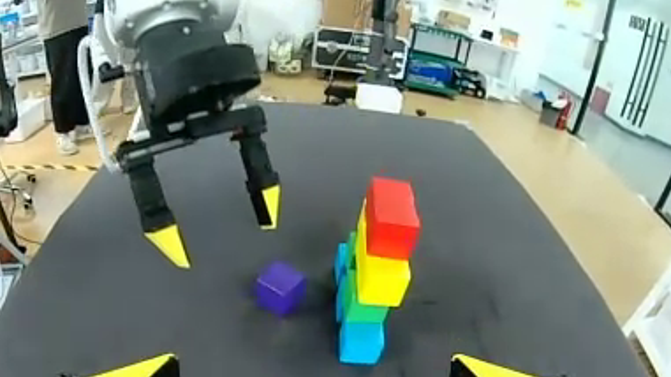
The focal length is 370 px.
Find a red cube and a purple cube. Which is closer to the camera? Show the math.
Red cube: at (393, 217), depth ~ 24.3 cm
Purple cube: at (279, 286), depth ~ 30.3 cm
Comparison: 24.3 < 30.3
Answer: red cube
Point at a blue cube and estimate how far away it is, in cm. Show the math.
Pixel: (361, 339)
Opposite edges: (340, 343), (384, 343)
Apparent size = 384 - 340 = 44 px
Actual size ~ 3.4 cm
Depth = focal length * actual size / apparent size = 370 * 3.4 / 44 = 28.6 cm
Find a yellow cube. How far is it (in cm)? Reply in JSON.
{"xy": [381, 277], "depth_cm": 24.8}
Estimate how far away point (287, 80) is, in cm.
359.3
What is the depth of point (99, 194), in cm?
42.1
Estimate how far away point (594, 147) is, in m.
3.57
